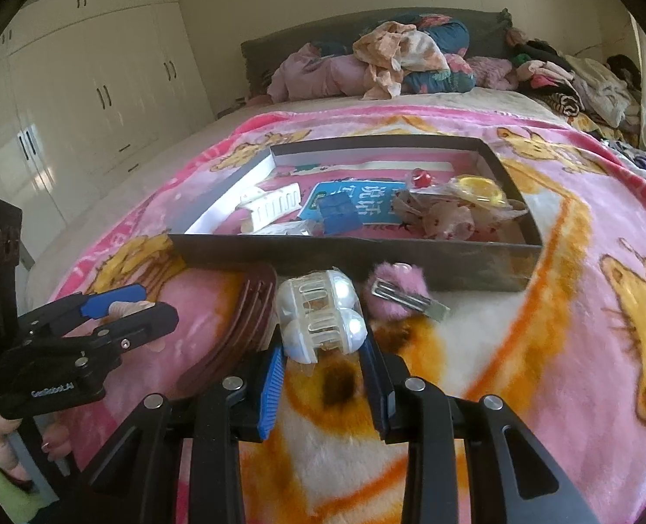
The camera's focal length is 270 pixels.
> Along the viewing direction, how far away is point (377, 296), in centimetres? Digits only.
14.7
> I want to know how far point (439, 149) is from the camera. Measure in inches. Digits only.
11.8
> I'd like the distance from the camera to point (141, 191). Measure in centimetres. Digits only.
62.5
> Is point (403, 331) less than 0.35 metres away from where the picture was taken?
yep
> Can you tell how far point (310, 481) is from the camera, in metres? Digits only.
0.096
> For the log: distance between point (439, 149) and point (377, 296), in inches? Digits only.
10.1
